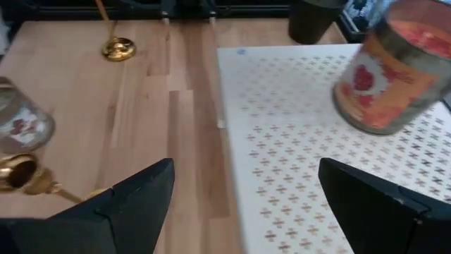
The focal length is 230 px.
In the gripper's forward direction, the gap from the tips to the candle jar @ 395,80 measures 0.07 metres.
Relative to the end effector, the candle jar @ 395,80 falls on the right.
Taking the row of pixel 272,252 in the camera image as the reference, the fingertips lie above it.
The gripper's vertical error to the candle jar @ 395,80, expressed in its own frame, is 0.03 metres up.
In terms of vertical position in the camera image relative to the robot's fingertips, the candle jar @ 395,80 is further up.
